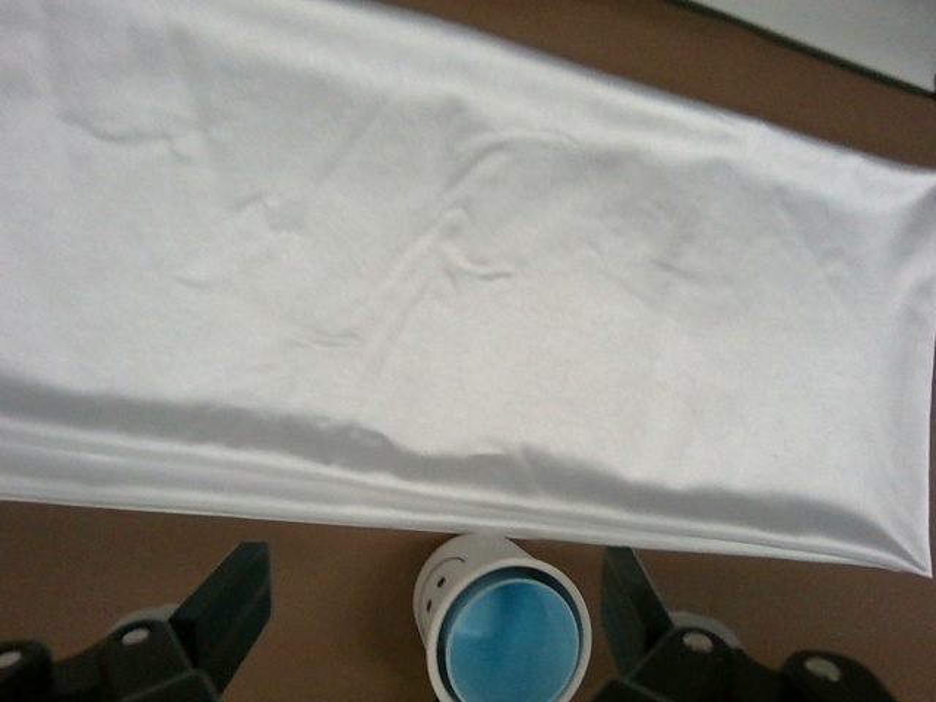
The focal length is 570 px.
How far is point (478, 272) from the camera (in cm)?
40.5
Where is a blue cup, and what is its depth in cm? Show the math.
Location: (534, 620)
Edges: (440, 634), (581, 634)
Span in pixels = 581 - 440 = 141 px
Real span ~ 7.9 cm
Distance = focal length * real span / span in pixels = 570 * 7.9 / 141 = 31.9 cm
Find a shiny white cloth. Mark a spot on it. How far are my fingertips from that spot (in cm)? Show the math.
Where the fingertips would meet: pixel (436, 571), depth ~ 16.4 cm
Shiny white cloth: pixel (353, 263), depth ~ 38.4 cm
Ahead = object depth - fingertip depth = 38.4 - 16.4 = 22.0 cm
Right of the fingertips ~ -7.0 cm
Down from the fingertips ~ -12.5 cm
Straight-line distance = sqrt(ahead**2 + right**2 + down**2) = sqrt(22.0**2 + (-7.0)**2 + (-12.5)**2) = 26.3 cm
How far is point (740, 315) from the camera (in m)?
0.456
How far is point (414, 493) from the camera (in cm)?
37.8
